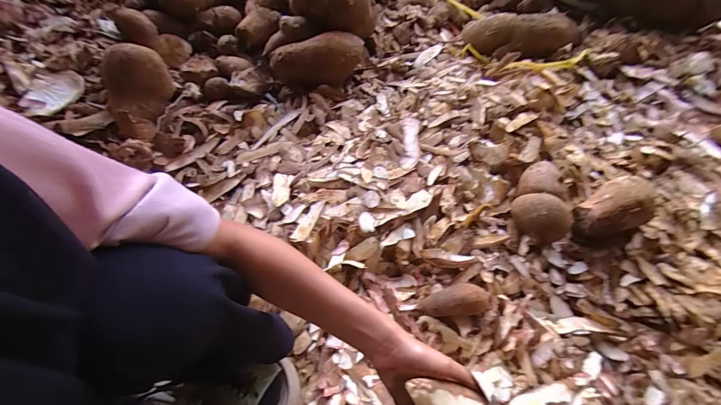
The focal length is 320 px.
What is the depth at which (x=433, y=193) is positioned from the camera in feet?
1.95

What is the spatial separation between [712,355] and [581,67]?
22.91 inches

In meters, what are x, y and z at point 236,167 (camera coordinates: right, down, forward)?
(-0.274, -0.078, 0.700)

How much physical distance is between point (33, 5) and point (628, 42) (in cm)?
132.0

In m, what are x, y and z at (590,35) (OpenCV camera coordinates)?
(0.592, -0.429, 0.816)

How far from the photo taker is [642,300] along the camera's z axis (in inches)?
19.20

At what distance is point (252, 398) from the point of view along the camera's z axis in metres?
0.47

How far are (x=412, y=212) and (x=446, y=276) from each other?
0.418 ft

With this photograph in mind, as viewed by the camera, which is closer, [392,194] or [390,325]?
[390,325]

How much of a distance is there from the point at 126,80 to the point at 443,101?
64.4 centimetres

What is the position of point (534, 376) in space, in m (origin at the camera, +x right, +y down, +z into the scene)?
(0.248, 0.249, 0.453)

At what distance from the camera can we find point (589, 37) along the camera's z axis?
0.81 meters

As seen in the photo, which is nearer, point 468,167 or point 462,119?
point 468,167

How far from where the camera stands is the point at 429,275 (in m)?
0.56

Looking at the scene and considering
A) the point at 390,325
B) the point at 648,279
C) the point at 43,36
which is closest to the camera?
the point at 390,325

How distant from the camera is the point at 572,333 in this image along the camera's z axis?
48.0 centimetres

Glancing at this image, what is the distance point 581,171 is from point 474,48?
415 mm

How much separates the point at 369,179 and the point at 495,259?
0.874ft

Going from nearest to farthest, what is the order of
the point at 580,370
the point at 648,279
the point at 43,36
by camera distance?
1. the point at 580,370
2. the point at 648,279
3. the point at 43,36

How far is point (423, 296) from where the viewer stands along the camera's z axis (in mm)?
552

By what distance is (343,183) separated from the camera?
24.56 inches

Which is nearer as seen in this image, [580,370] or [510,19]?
[580,370]

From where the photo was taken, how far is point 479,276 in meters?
0.54
